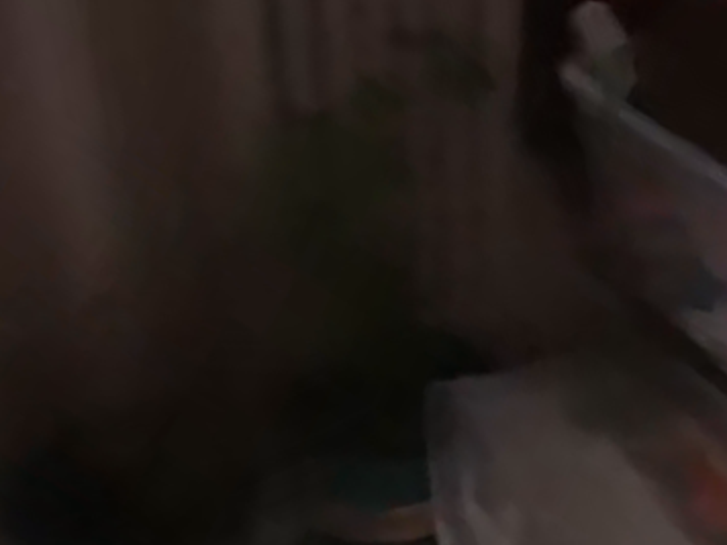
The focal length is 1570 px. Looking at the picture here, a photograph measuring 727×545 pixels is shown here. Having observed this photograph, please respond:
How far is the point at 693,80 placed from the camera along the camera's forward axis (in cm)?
109.1

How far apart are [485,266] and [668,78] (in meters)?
0.181

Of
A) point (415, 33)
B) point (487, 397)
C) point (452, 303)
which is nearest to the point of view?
point (487, 397)

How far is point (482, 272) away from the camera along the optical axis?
1120 millimetres

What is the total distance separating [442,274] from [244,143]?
6.62 inches

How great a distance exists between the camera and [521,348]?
1.156 metres

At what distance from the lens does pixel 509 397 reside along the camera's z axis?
0.888 meters

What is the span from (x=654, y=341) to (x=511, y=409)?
0.228 metres

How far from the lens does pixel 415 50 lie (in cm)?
102.1

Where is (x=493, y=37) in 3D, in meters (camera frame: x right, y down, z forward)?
(0.086, -0.156, 1.045)

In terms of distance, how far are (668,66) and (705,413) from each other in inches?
9.81

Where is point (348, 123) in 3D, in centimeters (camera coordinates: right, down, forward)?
(-1.0, -9.8, 102.6)

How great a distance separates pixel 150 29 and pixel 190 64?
5.6 cm

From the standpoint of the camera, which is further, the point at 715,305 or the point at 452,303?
the point at 452,303

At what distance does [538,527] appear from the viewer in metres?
0.891

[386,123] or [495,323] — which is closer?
[386,123]

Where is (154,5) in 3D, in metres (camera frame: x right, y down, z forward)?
(-0.134, -0.171, 1.002)

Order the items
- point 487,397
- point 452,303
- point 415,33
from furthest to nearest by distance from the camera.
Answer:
point 452,303
point 415,33
point 487,397

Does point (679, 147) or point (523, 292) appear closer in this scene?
point (679, 147)

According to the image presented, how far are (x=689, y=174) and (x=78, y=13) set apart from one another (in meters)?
0.389

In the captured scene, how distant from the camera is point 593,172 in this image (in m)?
1.072

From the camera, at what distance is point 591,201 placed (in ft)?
3.603

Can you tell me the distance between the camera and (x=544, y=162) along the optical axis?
1085mm
